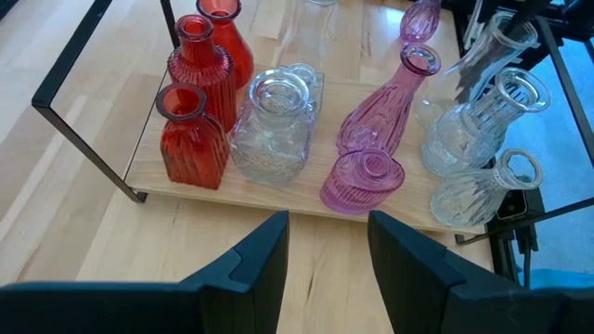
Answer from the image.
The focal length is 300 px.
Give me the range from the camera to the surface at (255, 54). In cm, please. 47.1 centimeters
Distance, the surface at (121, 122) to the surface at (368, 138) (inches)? 12.3 inches
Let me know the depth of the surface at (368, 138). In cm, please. 31.3 centimeters
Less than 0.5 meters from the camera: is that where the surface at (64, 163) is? yes
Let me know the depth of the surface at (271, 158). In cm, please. 25.1 centimeters
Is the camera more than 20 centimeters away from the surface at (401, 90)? yes
